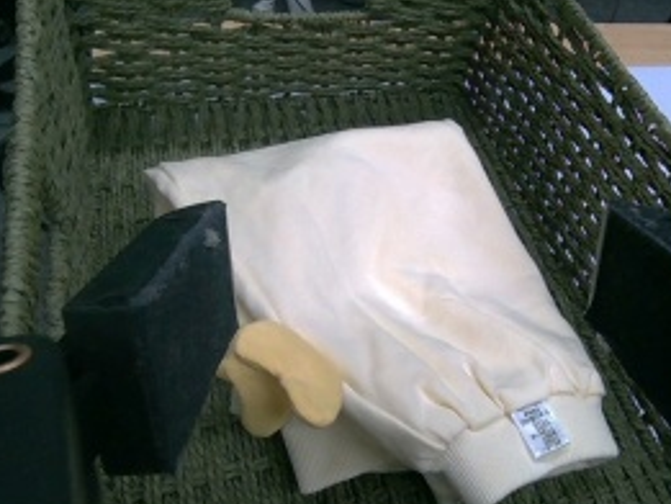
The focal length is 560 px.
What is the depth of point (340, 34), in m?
0.34
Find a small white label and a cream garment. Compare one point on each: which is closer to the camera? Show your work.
Small white label: pixel (546, 435), depth ~ 22.9 cm
Cream garment: pixel (384, 263), depth ~ 26.6 cm
Comparison: 22.9 < 26.6
Closer to the camera: small white label
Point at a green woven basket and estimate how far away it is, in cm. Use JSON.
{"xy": [168, 75], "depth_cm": 33.1}
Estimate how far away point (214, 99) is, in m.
0.36
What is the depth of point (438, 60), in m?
0.38
